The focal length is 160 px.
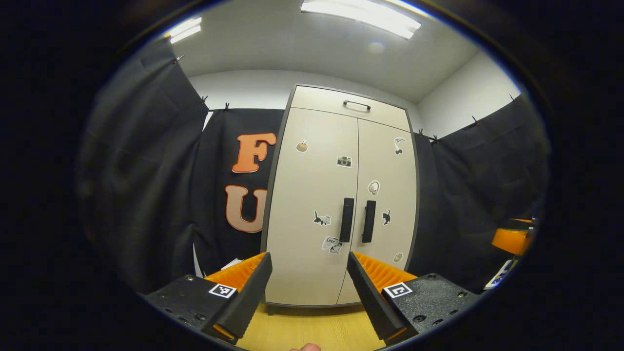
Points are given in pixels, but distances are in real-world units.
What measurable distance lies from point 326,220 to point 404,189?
300 mm

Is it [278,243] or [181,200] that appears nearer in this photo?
[278,243]

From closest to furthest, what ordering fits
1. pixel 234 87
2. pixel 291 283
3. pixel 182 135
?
pixel 291 283
pixel 182 135
pixel 234 87

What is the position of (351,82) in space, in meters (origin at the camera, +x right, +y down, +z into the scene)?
(0.605, -1.591, 1.852)

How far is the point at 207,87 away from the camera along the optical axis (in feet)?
4.938

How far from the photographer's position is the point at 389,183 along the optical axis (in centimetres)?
49.5

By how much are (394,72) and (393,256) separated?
2.425 meters

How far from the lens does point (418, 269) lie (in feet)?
2.610

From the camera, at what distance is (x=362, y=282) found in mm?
87

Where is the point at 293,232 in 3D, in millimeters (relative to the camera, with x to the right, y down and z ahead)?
(-52, 185, 435)

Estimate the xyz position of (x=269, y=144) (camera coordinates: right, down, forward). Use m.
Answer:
(-0.274, -0.251, 0.984)

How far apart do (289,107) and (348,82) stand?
1957mm

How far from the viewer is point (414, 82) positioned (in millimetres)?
1489

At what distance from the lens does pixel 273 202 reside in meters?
0.448

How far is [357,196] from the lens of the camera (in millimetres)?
472

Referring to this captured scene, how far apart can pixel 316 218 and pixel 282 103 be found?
1678 mm

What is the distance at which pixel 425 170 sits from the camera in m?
0.930

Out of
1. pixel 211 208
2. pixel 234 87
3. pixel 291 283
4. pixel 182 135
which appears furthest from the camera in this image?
pixel 234 87

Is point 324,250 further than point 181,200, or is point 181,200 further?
point 181,200

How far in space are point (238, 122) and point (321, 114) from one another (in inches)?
30.36

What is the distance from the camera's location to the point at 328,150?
1.624 feet

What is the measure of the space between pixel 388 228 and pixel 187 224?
1129mm
